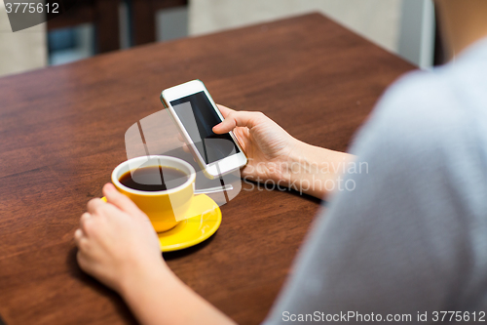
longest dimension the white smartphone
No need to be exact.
about 13 centimetres
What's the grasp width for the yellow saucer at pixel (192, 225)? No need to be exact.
about 12 centimetres
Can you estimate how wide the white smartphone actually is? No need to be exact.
about 5 centimetres
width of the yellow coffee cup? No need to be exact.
about 9 centimetres
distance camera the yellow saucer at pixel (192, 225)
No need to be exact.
about 79 centimetres
